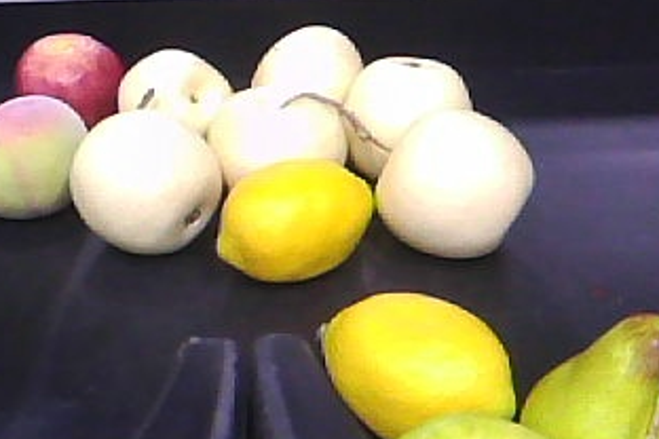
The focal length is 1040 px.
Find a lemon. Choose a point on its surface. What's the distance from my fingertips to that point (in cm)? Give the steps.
Where the fingertips would meet: pixel (236, 415), depth ~ 12.0 cm
Lemon: pixel (298, 214), depth ~ 54.8 cm
Ahead = object depth - fingertip depth = 54.8 - 12.0 = 42.8 cm
Right of the fingertips ~ 3.3 cm
Down from the fingertips ~ 0.1 cm
Distance = sqrt(ahead**2 + right**2 + down**2) = sqrt(42.8**2 + 3.3**2 + 0.1**2) = 42.9 cm
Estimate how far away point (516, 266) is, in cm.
57.7
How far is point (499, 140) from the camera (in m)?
0.561
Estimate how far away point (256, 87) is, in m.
0.689
